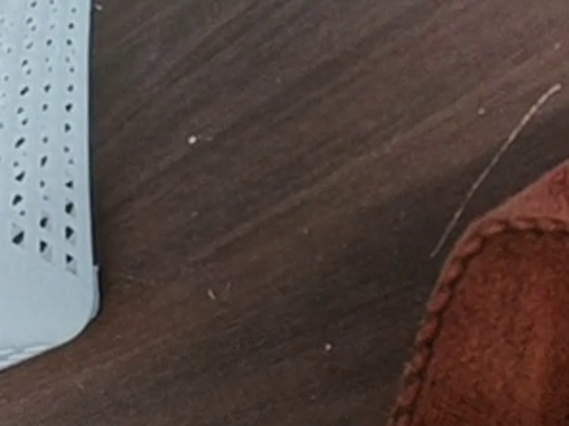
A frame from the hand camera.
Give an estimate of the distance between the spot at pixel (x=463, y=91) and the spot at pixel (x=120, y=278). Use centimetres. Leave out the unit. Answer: 13.3
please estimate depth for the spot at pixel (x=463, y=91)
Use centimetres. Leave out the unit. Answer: 16.9
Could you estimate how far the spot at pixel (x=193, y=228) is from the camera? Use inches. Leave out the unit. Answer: 8.3
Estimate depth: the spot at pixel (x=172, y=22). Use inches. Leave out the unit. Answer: 9.9
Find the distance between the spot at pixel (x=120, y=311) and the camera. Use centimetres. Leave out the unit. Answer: 22.0
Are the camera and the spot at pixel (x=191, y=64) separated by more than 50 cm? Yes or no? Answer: No
